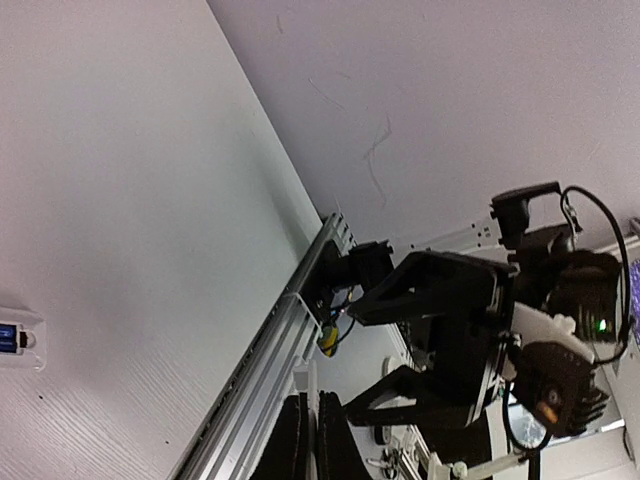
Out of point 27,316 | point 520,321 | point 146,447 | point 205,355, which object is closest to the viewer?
point 520,321

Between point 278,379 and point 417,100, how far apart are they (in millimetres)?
570

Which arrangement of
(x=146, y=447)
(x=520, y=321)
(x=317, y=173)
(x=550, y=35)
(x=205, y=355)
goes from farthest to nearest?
1. (x=317, y=173)
2. (x=550, y=35)
3. (x=205, y=355)
4. (x=146, y=447)
5. (x=520, y=321)

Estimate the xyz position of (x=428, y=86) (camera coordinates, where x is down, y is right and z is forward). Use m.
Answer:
(-0.295, 0.235, 0.608)

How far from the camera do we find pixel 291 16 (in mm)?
606

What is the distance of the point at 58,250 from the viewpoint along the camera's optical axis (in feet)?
0.83

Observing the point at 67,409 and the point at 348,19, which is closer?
the point at 67,409

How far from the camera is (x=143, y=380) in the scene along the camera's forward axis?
0.29m

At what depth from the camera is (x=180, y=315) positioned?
35.9cm

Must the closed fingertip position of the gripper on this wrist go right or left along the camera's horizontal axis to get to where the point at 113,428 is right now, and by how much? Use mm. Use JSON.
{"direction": "left", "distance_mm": 180}

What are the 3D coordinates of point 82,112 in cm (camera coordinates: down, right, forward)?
(-13.7, -25.5, 30.5)

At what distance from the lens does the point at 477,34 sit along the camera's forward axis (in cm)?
52.5

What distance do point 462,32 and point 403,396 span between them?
0.64 metres

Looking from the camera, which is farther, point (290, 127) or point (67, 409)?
point (290, 127)

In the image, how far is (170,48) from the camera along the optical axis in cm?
46.4

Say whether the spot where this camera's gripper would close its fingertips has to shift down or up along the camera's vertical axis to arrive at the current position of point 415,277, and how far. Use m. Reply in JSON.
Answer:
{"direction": "up", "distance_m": 0.027}

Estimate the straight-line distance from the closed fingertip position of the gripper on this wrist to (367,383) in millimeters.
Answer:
670

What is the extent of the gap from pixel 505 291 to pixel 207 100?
514mm

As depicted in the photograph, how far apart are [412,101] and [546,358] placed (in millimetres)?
605

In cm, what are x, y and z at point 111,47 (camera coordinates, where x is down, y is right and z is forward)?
(-25.2, -26.8, 35.7)

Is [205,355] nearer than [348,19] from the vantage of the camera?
Yes

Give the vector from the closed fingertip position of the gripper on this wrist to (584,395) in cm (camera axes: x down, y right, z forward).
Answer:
(1.7, 12.0, 1.0)

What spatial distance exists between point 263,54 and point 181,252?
0.49 m

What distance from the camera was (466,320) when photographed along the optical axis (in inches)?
7.22

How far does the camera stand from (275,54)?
652mm

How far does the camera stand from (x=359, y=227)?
31.45 inches

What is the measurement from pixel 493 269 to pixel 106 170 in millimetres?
369
